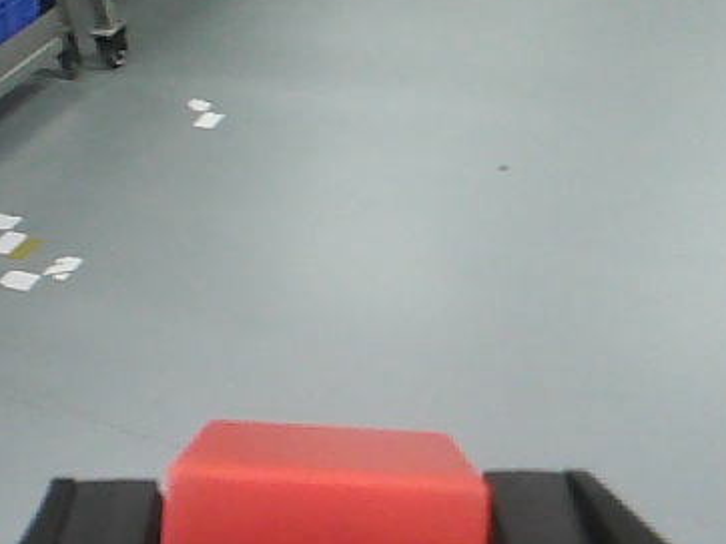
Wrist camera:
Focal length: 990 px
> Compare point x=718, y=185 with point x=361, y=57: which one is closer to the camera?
Point x=718, y=185.
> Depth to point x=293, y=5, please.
Around 2.71 m.
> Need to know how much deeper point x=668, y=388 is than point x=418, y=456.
Around 1.32 m.
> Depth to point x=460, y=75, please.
Around 2.25 m.
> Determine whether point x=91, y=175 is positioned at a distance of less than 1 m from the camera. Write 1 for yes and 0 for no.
0
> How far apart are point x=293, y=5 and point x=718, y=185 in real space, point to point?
Around 1.35 m.
